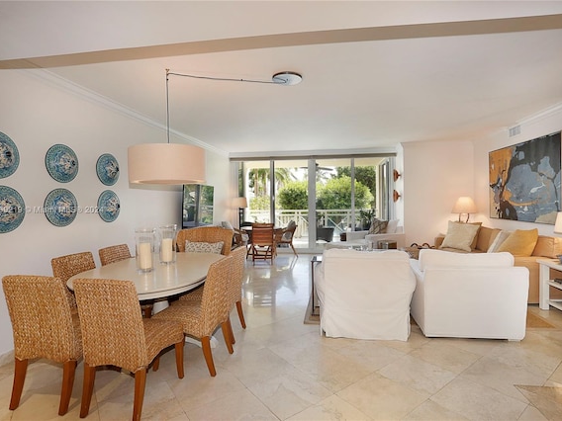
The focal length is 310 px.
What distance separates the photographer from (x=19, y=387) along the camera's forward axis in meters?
2.12

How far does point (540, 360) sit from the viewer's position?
250cm

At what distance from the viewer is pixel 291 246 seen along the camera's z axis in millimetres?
7671

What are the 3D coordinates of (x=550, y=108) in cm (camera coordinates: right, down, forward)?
(364, -138, 405)

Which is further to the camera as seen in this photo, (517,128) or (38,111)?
(517,128)

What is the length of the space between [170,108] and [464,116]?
419 cm

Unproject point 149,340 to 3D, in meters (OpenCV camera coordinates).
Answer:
(-0.84, 0.83, 2.04)

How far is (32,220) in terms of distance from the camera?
2967 mm

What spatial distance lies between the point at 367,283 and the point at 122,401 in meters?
2.11

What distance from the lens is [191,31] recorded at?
72.3 inches

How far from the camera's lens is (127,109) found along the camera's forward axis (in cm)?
421

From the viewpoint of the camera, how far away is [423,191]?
260 inches

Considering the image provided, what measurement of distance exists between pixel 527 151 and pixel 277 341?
4.58m

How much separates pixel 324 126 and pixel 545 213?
3435mm

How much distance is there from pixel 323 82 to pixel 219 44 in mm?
1208

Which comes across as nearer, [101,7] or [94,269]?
[101,7]

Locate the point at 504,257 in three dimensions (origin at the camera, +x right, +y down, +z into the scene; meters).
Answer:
(2.07, 0.44, 2.81)

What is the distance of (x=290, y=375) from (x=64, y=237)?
2.66 m

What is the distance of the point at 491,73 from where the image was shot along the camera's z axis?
2.99 m

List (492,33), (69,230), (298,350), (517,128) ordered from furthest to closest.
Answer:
(517,128)
(69,230)
(298,350)
(492,33)

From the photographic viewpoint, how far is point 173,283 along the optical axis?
2305 millimetres

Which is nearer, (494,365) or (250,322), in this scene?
(494,365)

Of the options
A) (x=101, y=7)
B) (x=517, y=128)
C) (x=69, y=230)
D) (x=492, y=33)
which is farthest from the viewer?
(x=517, y=128)
